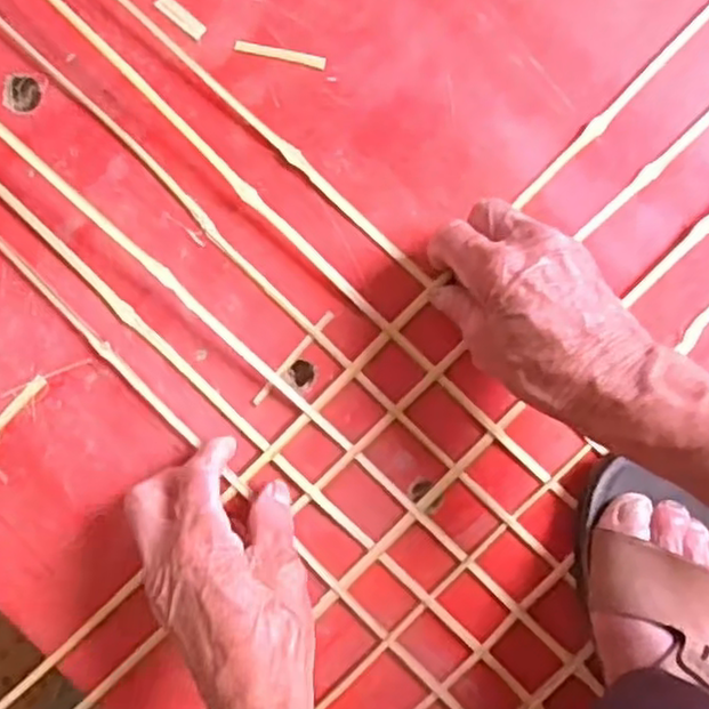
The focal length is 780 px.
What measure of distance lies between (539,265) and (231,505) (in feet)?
0.712

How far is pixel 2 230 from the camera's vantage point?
1.440 ft

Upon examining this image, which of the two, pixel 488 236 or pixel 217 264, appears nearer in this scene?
pixel 488 236

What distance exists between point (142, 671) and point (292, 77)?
0.355 meters

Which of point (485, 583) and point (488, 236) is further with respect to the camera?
point (485, 583)

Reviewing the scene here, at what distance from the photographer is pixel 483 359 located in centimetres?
39.2

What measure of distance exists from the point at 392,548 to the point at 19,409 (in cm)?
23.1

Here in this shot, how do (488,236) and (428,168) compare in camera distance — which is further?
(428,168)

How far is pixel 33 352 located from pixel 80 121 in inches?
5.35

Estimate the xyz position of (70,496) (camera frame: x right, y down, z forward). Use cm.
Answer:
(-16.6, 8.3, 45.3)

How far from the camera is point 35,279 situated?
0.442 metres

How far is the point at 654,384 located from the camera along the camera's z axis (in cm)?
34.5

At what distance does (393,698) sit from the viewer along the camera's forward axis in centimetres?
46.0

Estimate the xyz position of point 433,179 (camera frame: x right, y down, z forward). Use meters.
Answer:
(0.045, -0.099, 0.442)

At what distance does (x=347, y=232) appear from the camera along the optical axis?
0.443 meters

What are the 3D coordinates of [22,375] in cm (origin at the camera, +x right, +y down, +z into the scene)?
(-19.4, 1.2, 44.9)

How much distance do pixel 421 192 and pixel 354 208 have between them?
39 millimetres

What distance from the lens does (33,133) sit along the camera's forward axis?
1.426ft

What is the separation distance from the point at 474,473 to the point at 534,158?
0.181m

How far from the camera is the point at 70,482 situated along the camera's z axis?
45.3 cm

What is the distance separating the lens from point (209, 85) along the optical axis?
17.12 inches
